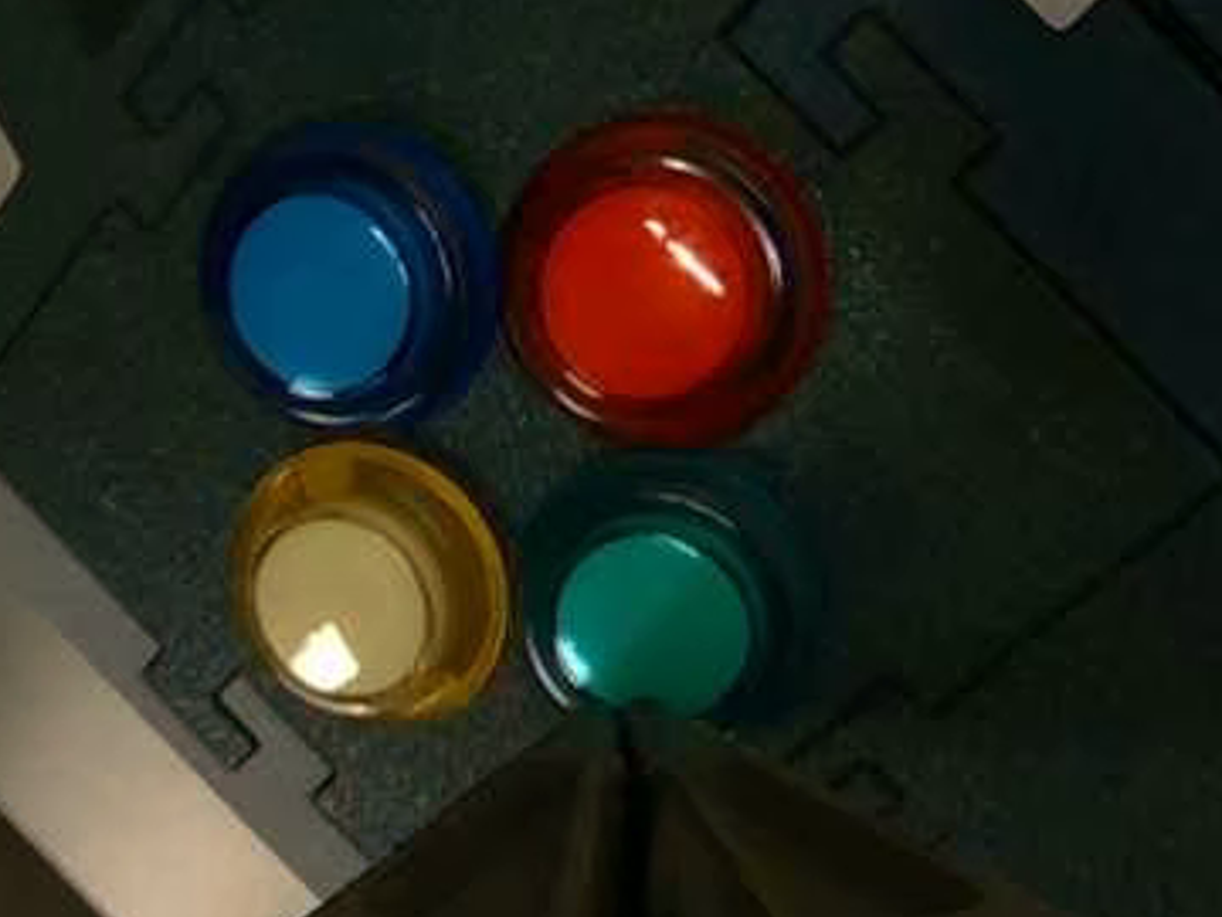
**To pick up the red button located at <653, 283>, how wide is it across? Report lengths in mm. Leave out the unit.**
22

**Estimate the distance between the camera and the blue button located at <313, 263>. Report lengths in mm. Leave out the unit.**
150

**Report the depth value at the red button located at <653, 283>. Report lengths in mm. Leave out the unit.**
139

